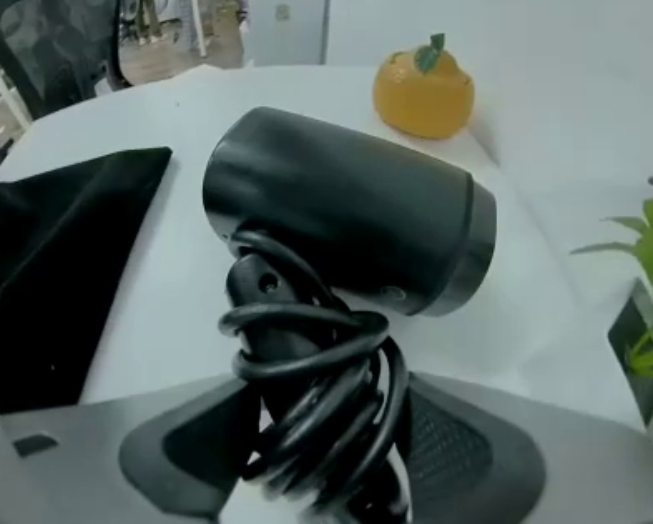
Can you tell how far the spot at pixel column 363, row 426 is from the camera?
A. 8.7 centimeters B. 12.9 centimeters
A. 8.7 centimeters
Depth reading at the spot at pixel column 499, row 39?
A. 16.2 centimeters B. 10.2 centimeters
A. 16.2 centimeters
Which object, the spot at pixel column 261, row 84 or the spot at pixel column 489, row 47, has more distance to the camera?
A. the spot at pixel column 261, row 84 B. the spot at pixel column 489, row 47
A. the spot at pixel column 261, row 84
